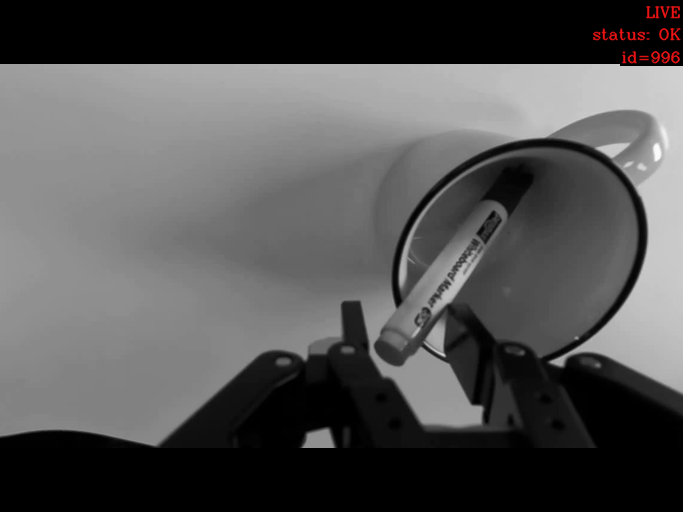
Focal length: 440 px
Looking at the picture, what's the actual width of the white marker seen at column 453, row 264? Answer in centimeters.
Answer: 1.4 centimeters
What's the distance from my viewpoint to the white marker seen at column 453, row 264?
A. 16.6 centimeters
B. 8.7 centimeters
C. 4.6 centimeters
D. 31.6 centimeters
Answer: A
